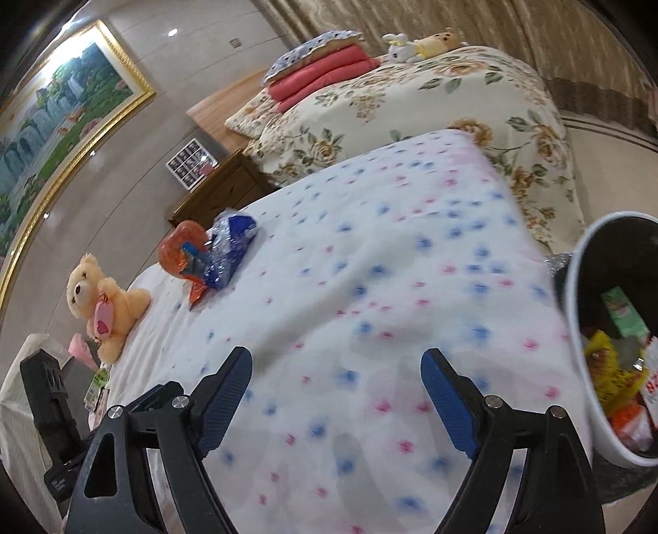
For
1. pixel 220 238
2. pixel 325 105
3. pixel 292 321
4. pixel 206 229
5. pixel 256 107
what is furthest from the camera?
pixel 256 107

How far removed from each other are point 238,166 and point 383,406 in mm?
1397

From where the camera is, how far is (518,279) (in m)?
0.116

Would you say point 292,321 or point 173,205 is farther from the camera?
point 173,205

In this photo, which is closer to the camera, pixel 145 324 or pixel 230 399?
pixel 230 399

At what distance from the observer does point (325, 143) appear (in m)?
0.938

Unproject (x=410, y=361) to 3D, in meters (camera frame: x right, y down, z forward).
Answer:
(0.041, 0.043, 0.128)

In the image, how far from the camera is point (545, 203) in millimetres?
529

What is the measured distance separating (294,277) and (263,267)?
0.058 m

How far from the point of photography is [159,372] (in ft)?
0.822

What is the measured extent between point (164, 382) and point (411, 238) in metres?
0.302

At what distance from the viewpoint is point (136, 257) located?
1.212 meters

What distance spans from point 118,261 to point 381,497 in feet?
5.631

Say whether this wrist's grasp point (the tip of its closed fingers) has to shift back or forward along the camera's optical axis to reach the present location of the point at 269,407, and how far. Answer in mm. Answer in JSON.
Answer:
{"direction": "forward", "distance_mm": 23}

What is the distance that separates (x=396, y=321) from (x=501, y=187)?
5.83 inches

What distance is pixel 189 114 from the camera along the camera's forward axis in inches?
44.55

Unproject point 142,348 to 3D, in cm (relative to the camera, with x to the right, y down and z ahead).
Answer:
(-31.6, 11.0, 31.8)

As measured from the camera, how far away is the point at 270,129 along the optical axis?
1153 millimetres

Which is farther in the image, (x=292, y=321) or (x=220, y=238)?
(x=220, y=238)

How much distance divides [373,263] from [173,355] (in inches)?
10.12

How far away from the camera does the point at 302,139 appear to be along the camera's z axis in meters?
1.006

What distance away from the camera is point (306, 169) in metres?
1.107

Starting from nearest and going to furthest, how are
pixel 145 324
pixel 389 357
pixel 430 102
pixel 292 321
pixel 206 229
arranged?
pixel 389 357 → pixel 292 321 → pixel 145 324 → pixel 430 102 → pixel 206 229

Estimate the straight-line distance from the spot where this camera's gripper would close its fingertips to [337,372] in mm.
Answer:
25

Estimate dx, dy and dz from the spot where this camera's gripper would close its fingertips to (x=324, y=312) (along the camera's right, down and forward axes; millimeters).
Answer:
(-8, -15, 51)

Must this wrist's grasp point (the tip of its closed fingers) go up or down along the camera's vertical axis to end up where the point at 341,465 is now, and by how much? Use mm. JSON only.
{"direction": "down", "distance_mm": 60}

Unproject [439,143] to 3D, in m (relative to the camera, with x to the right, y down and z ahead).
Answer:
(0.121, -0.160, 0.243)
